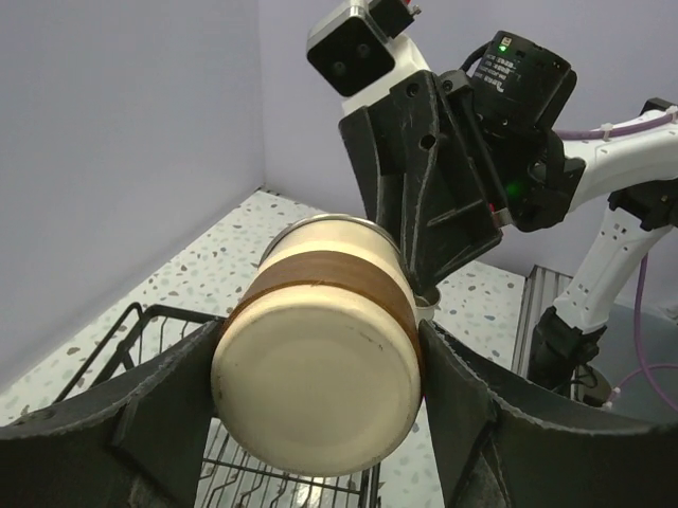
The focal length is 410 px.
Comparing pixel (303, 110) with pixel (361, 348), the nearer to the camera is pixel (361, 348).
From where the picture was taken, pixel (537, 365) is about 70.2 centimetres away.
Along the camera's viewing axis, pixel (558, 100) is 29.0 centimetres out.
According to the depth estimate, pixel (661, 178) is 42.2 centimetres from the camera.
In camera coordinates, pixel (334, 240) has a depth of 15.5 centimetres.
